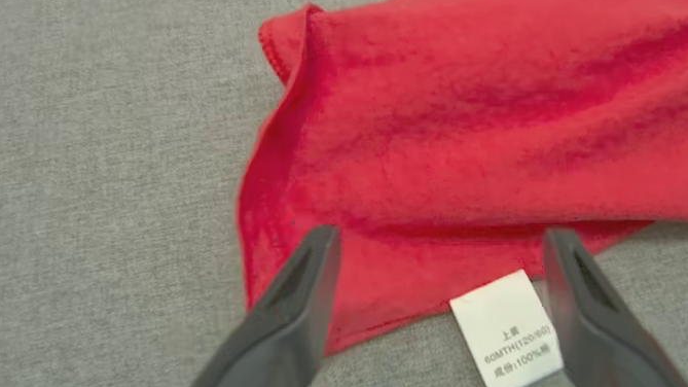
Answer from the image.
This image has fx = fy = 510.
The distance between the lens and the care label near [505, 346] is 5.7 inches.
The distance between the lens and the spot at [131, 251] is 6.9 inches.
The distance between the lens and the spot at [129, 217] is 7.1 inches.
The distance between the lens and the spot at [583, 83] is 6.0 inches.
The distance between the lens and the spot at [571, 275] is 3.4 inches.
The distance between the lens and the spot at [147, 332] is 6.4 inches.
